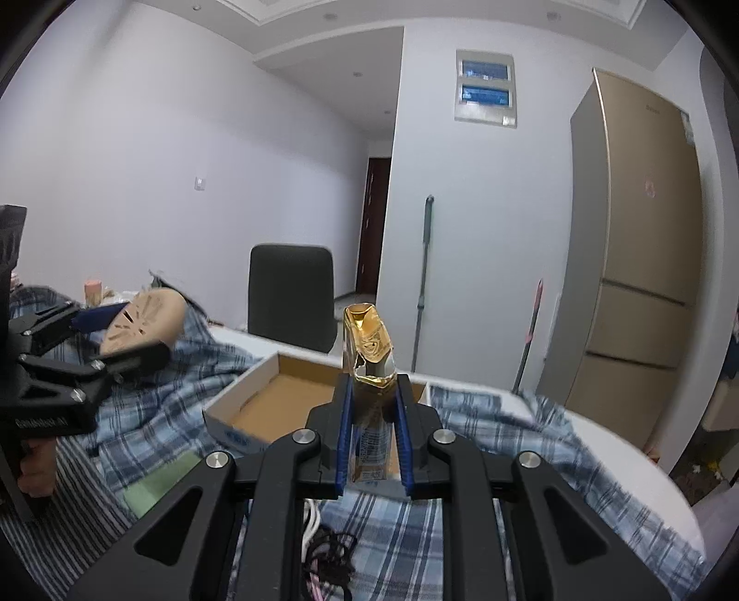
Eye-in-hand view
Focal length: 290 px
Give a pixel on an open cardboard box, and its distance along the optical axis in metres.
Answer: (287, 397), 0.38 meters
How far is the grey chair from me, looking through this camera, in metres? Answer in a sentence.
Answer: The grey chair sits about 1.16 meters away.
Along the viewing direction, how far away is the spot at (417, 204), in metres? Tell me briefly.
Answer: Looks like 1.36 meters.
Judging from the image, how far is the spot at (347, 119) from the spot at (444, 262), in metres? Tell me briefly.
Answer: Looks like 2.87 meters.
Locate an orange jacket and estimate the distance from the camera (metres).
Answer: There isn't an orange jacket in this view.
